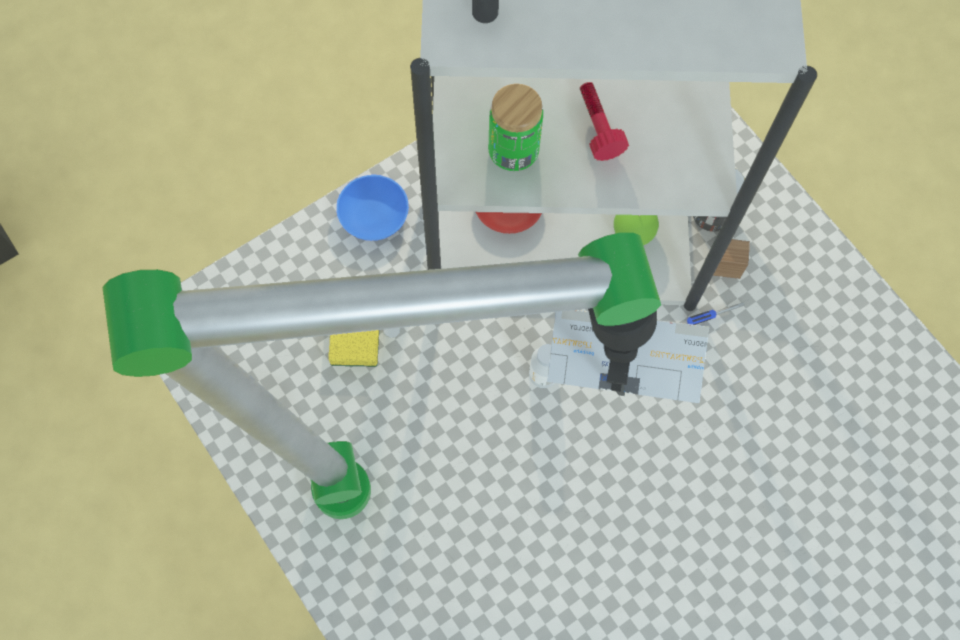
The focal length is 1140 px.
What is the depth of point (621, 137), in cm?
144.6
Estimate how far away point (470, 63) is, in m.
1.16
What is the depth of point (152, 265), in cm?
263.9
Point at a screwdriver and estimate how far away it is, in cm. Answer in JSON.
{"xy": [710, 315], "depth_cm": 175.3}
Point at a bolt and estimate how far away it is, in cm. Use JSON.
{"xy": [606, 136], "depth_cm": 144.0}
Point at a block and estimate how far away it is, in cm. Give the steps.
Location: (734, 260)
Endpoints: (727, 276), (745, 241)
Size in the image = √((745 − 727)² + (276 − 241)²) = 39 px
Actual size ≈ 6.3 cm
Depth = focal length × actual size / size in the image = 1140 × 6.3 / 39 = 184.2 cm
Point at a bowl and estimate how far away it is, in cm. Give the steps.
Location: (372, 207)
Endpoints: (336, 208), (408, 208)
Size in the image = 408 − 336 = 72 px
Actual size ≈ 11.4 cm
Depth = focal length × actual size / size in the image = 1140 × 11.4 / 72 = 180.5 cm
